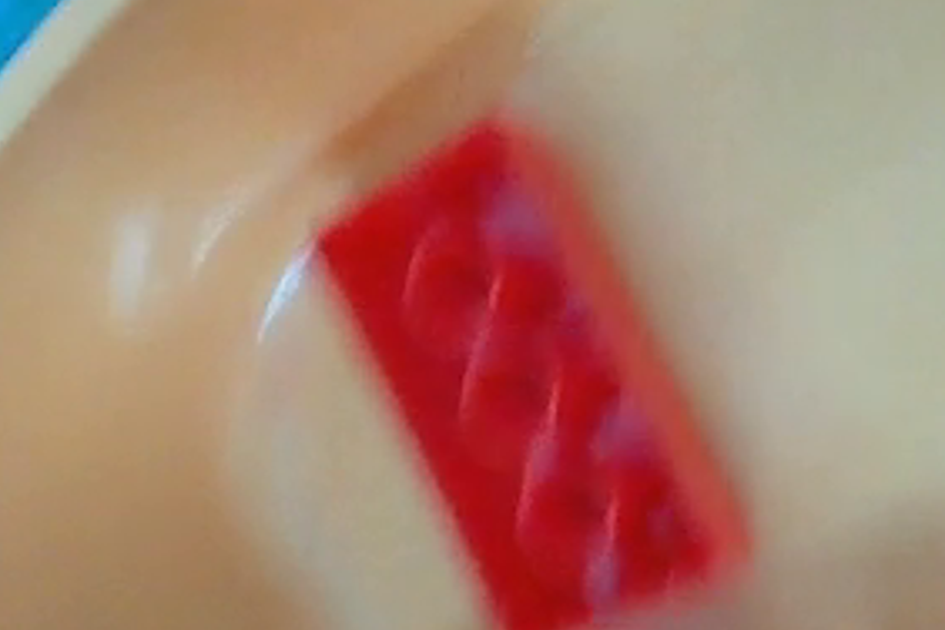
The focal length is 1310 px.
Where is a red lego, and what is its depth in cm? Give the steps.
Location: (534, 397)
Edges: (419, 165), (639, 606)
Apparent span = √((639 - 419)² + (606 - 165)²) = 493 px
Actual span ≈ 6.2 cm
Depth = focal length × actual span / apparent span = 1310 × 6.2 / 493 = 16.5 cm
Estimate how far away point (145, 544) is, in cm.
18.2
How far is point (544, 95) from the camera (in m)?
0.177
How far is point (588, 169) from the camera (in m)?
0.177
